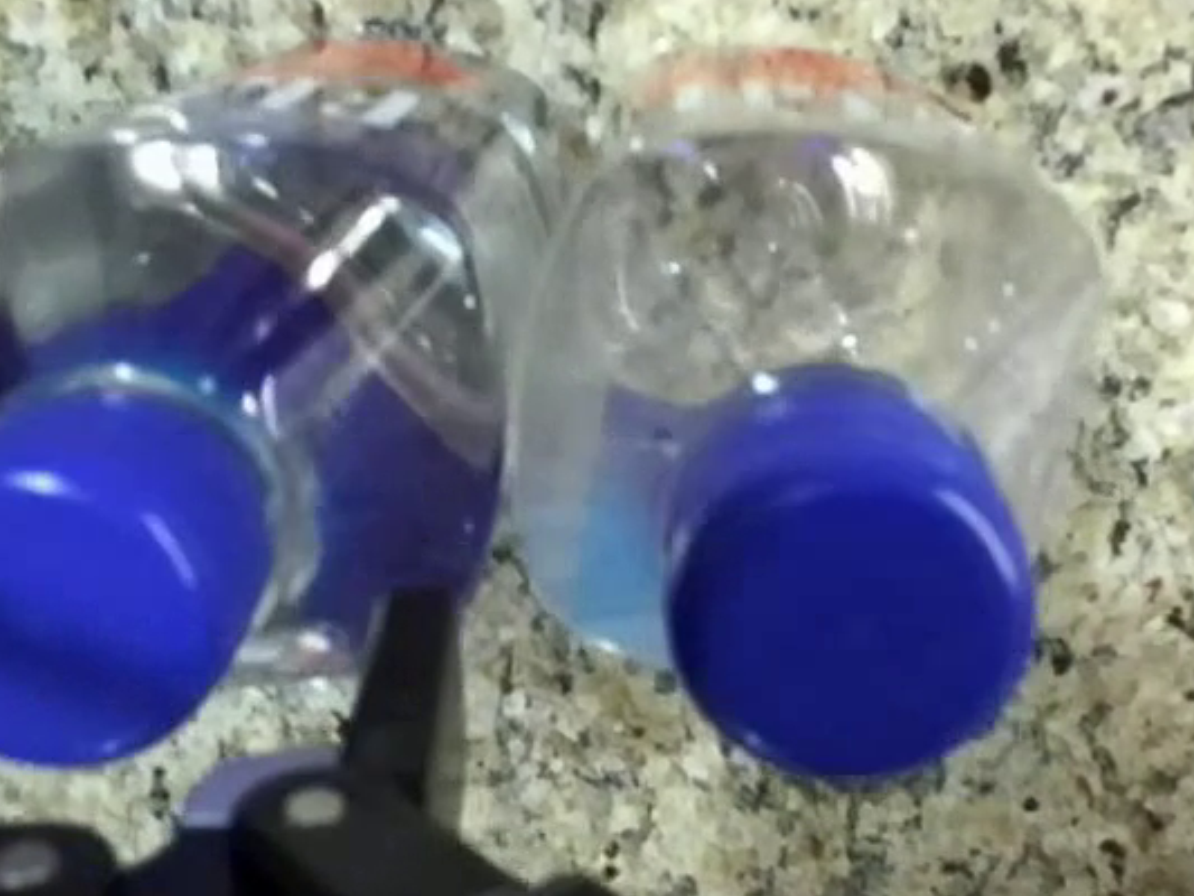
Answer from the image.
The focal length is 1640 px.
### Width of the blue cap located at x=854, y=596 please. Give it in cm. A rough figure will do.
3 cm

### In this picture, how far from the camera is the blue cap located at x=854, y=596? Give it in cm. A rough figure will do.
13 cm

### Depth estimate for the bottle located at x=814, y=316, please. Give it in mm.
163 mm

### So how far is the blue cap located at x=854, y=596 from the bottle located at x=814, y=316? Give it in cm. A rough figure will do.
4 cm

